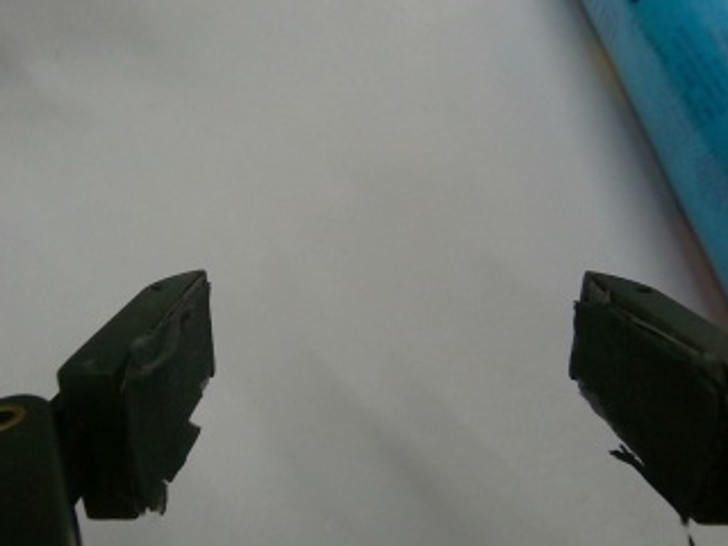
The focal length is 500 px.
What's nearer the camera in this picture, point (290, 478) or point (144, 174)?
A. point (144, 174) B. point (290, 478)
B

Relative to the camera, is point (214, 135) nearer than point (715, 210)?
A. No B. Yes
A

Which sits in front relative to the camera, point (690, 287) or point (326, 371)?
A. point (326, 371) B. point (690, 287)
A

Can you tell how far point (460, 67) is from the camera?
A. 2155 mm B. 1074 mm C. 266 mm D. 535 mm
C

how far is point (326, 371) from point (690, 287) in real life
A. 72 mm B. 331 mm C. 154 mm D. 709 mm
C

